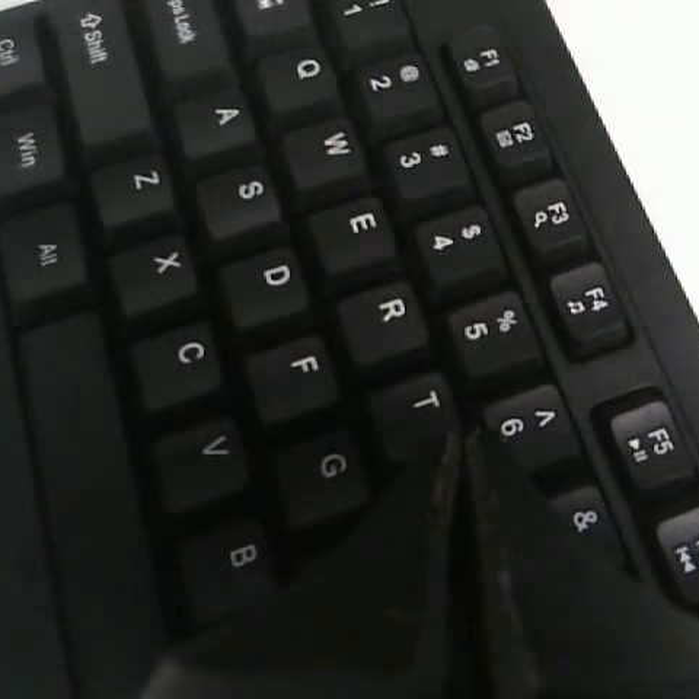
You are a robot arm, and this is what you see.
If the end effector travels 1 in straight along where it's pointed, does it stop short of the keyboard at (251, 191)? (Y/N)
Y
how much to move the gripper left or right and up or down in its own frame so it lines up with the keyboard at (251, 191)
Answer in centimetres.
4.1 to the left and 4.8 up
